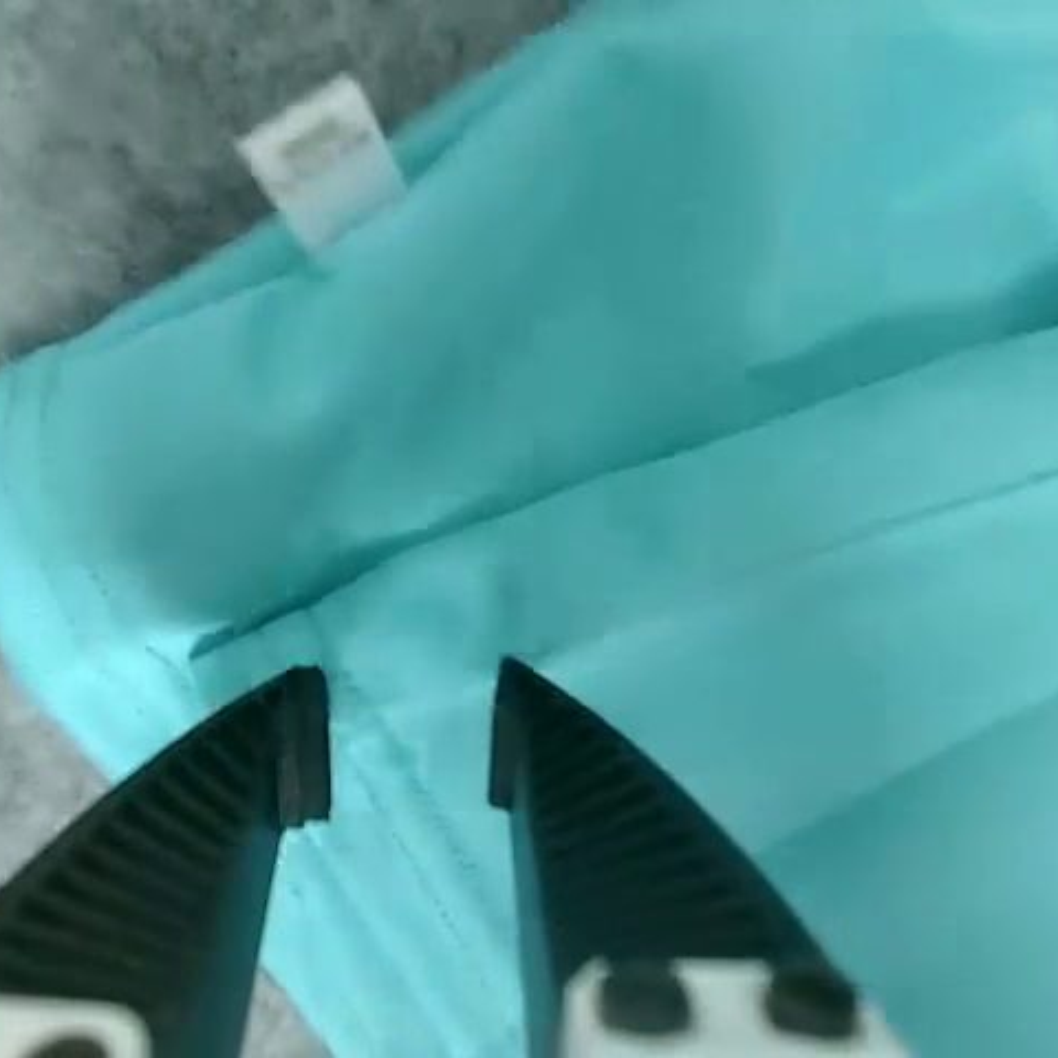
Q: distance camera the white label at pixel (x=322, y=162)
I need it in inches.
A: 4.9
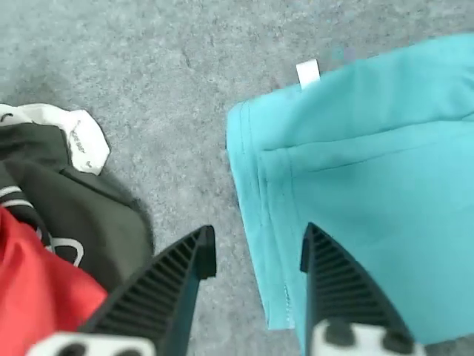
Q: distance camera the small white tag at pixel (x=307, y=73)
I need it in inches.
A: 9.2
